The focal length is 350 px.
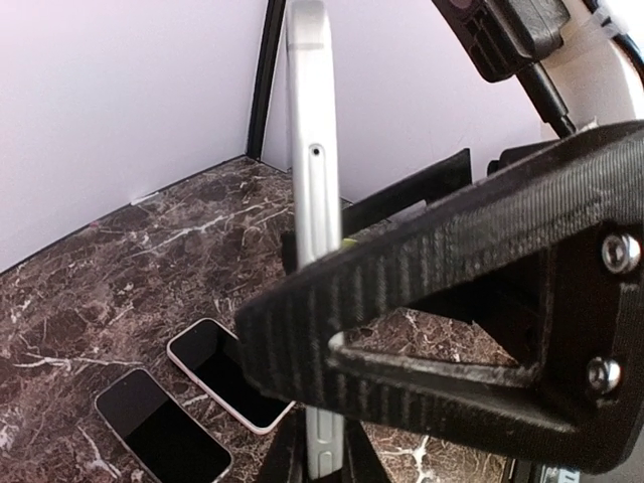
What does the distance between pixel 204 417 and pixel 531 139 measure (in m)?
0.678

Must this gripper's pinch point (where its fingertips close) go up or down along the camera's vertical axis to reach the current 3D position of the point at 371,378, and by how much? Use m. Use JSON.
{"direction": "up", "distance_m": 0.033}

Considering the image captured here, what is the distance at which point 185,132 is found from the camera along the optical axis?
65.7 centimetres

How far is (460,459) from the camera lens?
31.4cm

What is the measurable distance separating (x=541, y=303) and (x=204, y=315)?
41.7cm

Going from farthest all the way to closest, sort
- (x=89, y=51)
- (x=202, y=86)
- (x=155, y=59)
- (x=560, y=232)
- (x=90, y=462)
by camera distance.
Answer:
(x=202, y=86) > (x=155, y=59) > (x=89, y=51) > (x=90, y=462) > (x=560, y=232)

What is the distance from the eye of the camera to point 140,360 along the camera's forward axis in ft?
1.137

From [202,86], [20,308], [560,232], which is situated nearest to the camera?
[560,232]

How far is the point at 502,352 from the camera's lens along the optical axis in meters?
0.455

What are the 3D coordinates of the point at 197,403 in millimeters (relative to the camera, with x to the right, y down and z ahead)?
(-123, 169, 325)

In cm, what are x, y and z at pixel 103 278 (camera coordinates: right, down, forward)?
(-29.9, 5.0, 42.7)

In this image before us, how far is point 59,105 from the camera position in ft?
1.282

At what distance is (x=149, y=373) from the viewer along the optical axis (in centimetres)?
32.6

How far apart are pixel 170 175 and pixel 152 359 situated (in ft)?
1.437

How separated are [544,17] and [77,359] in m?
0.468

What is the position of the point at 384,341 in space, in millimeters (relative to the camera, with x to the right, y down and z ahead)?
(95, 132, 443)

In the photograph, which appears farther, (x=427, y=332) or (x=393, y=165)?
(x=393, y=165)

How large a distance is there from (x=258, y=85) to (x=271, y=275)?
0.510 m

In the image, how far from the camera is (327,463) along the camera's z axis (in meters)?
0.067

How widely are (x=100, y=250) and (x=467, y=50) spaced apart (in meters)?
0.539

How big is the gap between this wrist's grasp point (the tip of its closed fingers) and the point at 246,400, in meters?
0.269

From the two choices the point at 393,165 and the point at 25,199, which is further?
the point at 393,165

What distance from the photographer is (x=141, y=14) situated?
0.429m

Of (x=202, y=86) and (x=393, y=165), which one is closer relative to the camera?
(x=202, y=86)

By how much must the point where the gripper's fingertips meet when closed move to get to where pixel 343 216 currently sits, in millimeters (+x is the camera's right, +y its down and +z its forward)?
(9, -64, 36)

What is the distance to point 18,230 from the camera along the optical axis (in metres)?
0.406

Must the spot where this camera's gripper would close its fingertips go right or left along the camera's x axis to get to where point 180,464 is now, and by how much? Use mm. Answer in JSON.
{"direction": "left", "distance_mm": 126}
